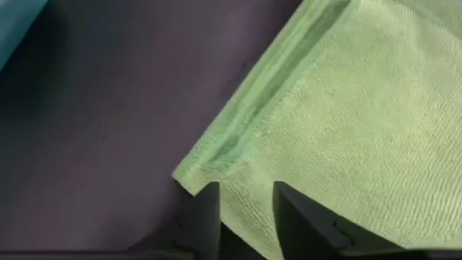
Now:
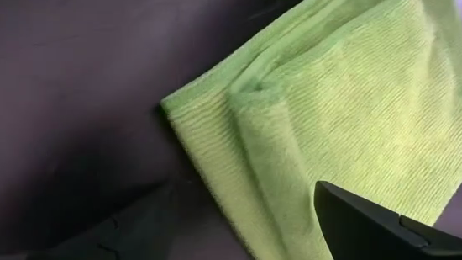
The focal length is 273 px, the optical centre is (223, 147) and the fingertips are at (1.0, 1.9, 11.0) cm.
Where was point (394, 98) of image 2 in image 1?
[388, 93]
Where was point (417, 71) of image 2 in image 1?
[406, 57]
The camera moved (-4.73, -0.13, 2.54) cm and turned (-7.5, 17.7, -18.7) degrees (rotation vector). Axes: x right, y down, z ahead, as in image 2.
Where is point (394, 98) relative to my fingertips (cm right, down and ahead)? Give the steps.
In image 1: (388, 93)
Lens distortion: small
With the camera's turn undone = (388, 93) rotated by (7.5, -17.7, 18.7) degrees = (304, 102)
Shift in x = 304 - 394 = -90 px
Pixels from centre = 304 - 223 = 81 px
Depth = (focal length * move right - pixels from centre * move ahead) / shift = (273 * (-4.73) - 81 * 2.54) / (-90) = (-1291.29 - 205.74) / (-90) = -1497.03 / (-90) = 16.6 cm
Right of the camera = (x - centre x) * depth / focal length = (394 - 223) * 16.6 / 273 = 10.4 cm
Down from the camera = (y - centre y) * depth / focal length = (98 - 147) * 16.6 / 273 = -3.0 cm
Offset = (right, down, depth) - fingertips = (10.4, -3.0, 16.6) - (1.0, 1.9, 11.0) = (9.4, -4.9, 5.6) cm
Between the fingers? no
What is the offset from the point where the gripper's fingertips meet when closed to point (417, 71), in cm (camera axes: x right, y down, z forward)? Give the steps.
In image 1: (406, 57)
Lens distortion: small
With the camera's turn undone = (406, 57) rotated by (7.5, -17.7, 18.7) degrees = (328, 78)
Shift in x = 328 - 417 = -89 px
Pixels from centre = 328 - 223 = 105 px
Depth = (focal length * move right - pixels from centre * move ahead) / shift = (273 * (-4.73) - 105 * 2.54) / (-89) = (-1291.29 - 266.7) / (-89) = -1557.99 / (-89) = 17.5 cm
Right of the camera ~ 12.7 cm
Down from the camera ~ -5.0 cm
Offset = (right, down, depth) - fingertips = (12.7, -5.0, 17.5) - (1.0, 1.9, 11.0) = (11.7, -6.9, 6.5) cm
Between the fingers? no
